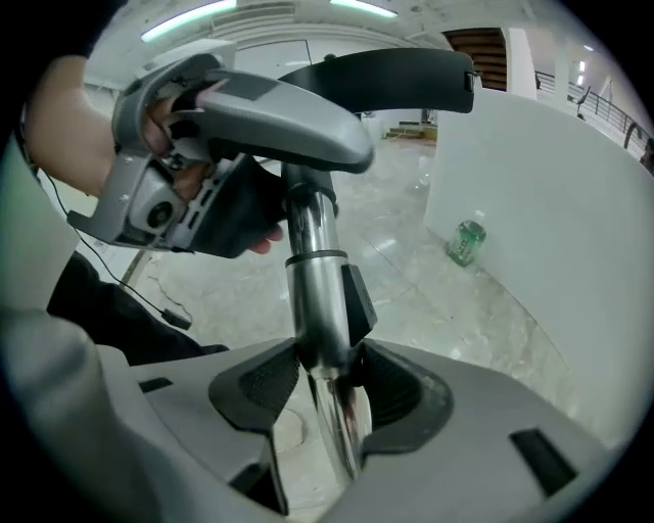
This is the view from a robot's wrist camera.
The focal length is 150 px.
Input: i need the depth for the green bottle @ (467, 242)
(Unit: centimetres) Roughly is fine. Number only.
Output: 43
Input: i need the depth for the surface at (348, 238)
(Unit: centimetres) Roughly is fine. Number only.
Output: 70
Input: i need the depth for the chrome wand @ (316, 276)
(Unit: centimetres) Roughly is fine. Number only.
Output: 9
